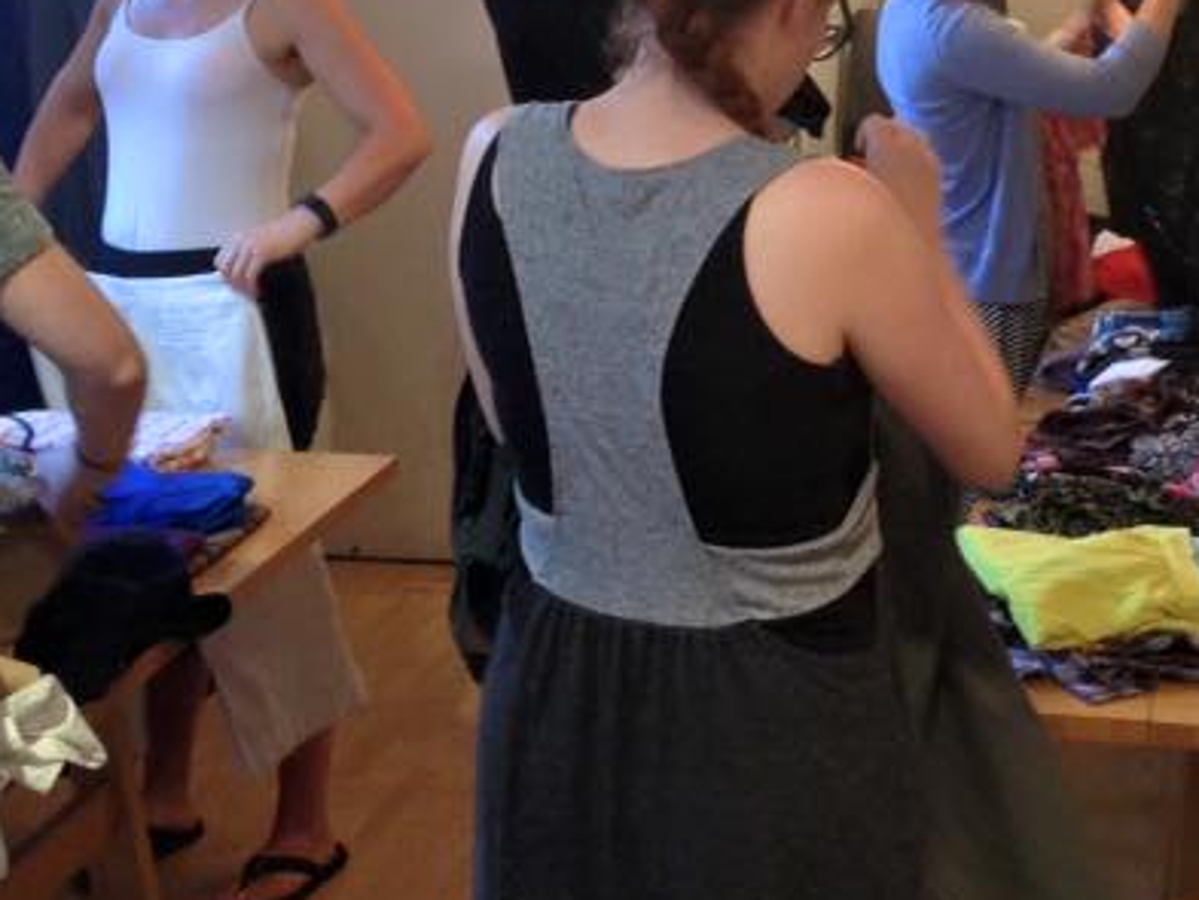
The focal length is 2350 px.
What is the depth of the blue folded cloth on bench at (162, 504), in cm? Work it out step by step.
Edge pixels: (100, 496), (252, 505)
Actual span ≈ 17.1 cm
Span in pixels = √((252 − 100)² + (505 − 496)²) = 152 px
Distance from the camera = focal length × actual span / span in pixels = 2350 × 17.1 / 152 = 264.4 cm
